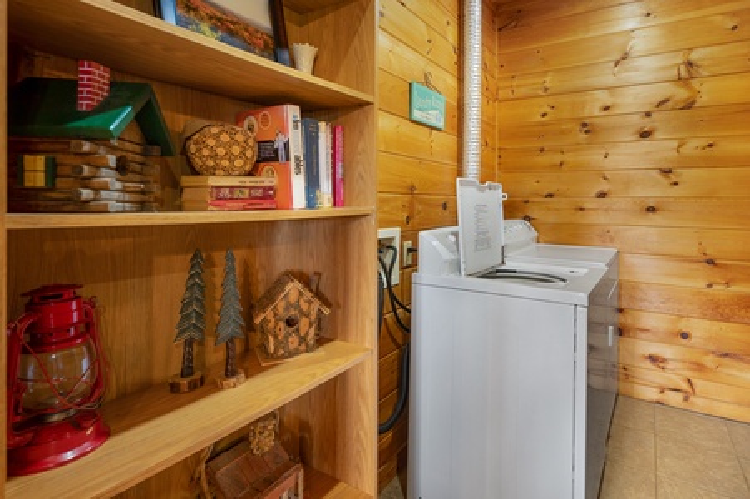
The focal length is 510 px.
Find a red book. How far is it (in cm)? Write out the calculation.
Pixel: (280, 150)
Edges: (266, 107), (295, 207)
Span in pixels = √((295 - 266)² + (207 - 107)²) = 104 px
Physical span ≈ 20.0 cm
Distance = focal length · physical span / span in pixels = 510 · 20.0 / 104 = 98.1 cm
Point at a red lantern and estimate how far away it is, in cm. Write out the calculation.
Pixel: (54, 381)
Edges: (49, 468), (60, 285)
Span in pixels = √((60 - 49)² + (468 - 285)²) = 183 px
Physical span ≈ 26.1 cm
Distance = focal length · physical span / span in pixels = 510 · 26.1 / 183 = 72.7 cm
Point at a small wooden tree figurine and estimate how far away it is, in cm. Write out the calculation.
Pixel: (190, 326)
Edges: (185, 391), (198, 250)
Span in pixels = √((198 - 185)² + (391 - 250)²) = 142 px
Physical span ≈ 26.1 cm
Distance = focal length · physical span / span in pixels = 510 · 26.1 / 142 = 93.7 cm
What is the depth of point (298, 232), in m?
1.215
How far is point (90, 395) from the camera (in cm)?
77.1
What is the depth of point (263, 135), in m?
1.005
